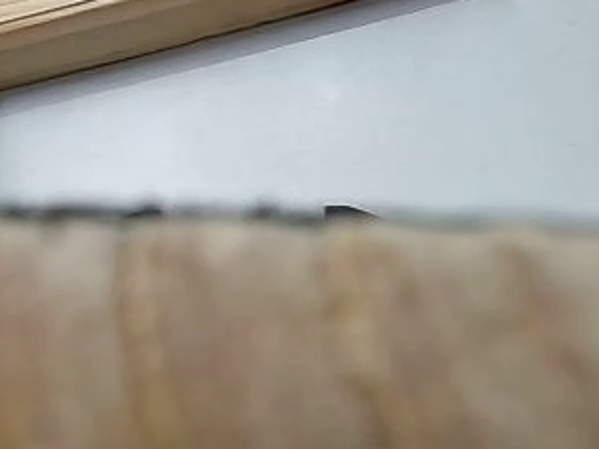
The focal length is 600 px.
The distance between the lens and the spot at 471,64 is 7.0 in.
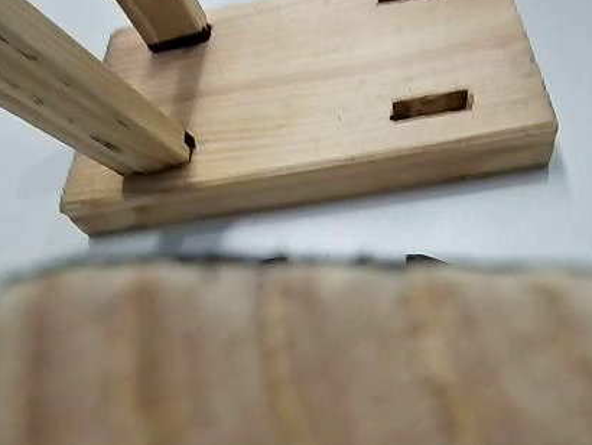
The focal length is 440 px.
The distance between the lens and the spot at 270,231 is 8.7 in.
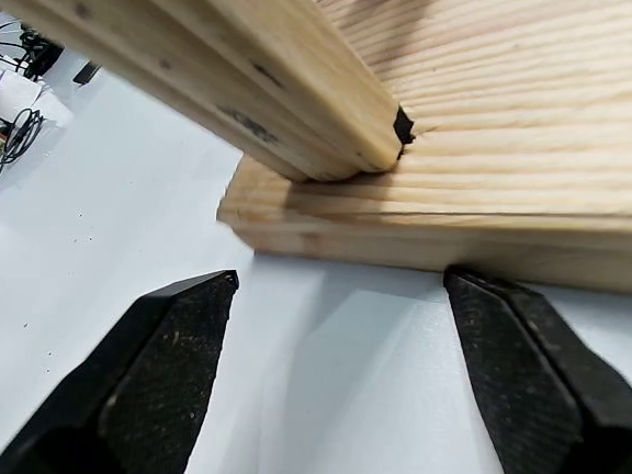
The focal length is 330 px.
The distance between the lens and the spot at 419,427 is 3.1 in.
